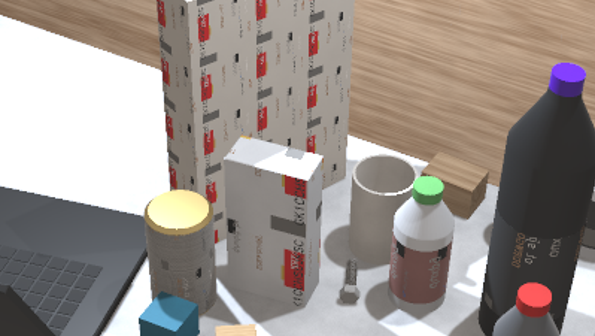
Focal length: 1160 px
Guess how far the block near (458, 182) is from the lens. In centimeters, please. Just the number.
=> 130.0
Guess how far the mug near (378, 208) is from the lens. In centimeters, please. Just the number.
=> 120.4
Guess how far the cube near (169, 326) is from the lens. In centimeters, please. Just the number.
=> 112.4
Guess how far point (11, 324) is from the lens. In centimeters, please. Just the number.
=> 103.3
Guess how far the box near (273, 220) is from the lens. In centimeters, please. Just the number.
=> 114.3
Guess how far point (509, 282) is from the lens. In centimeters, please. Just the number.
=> 110.6
